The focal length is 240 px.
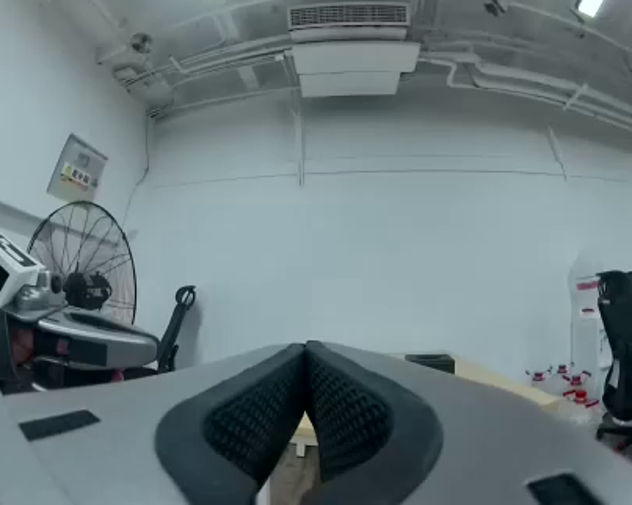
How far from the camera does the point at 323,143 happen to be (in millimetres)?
1943

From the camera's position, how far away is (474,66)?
1375mm

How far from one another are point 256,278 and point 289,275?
0.26 meters

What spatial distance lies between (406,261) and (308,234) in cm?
76.3

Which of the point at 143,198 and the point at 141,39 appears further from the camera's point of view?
the point at 143,198

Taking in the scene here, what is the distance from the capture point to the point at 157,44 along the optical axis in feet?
4.57

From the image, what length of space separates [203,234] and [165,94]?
158.2cm

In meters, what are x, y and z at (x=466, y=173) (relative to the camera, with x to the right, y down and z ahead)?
(1.274, -0.641, 1.730)

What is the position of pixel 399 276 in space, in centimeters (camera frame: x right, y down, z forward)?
(59.5, 18.1, 165.9)

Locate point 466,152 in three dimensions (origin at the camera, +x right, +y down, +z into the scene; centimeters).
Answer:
(133.0, -84.5, 176.2)

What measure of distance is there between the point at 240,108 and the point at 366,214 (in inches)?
67.51

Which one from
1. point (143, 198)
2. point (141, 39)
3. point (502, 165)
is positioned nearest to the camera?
point (141, 39)

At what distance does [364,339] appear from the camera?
160.8cm

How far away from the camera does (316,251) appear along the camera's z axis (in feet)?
5.81

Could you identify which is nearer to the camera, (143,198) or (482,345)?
(482,345)

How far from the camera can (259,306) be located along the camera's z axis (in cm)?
174.6

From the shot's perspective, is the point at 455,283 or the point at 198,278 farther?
the point at 198,278

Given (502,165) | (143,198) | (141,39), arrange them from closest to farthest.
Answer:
(141,39)
(502,165)
(143,198)

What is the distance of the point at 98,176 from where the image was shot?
1604mm

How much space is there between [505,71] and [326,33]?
1436 mm

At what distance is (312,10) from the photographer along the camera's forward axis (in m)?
1.14

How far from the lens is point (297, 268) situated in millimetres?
1765

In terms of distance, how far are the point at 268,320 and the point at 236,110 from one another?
2.08 metres
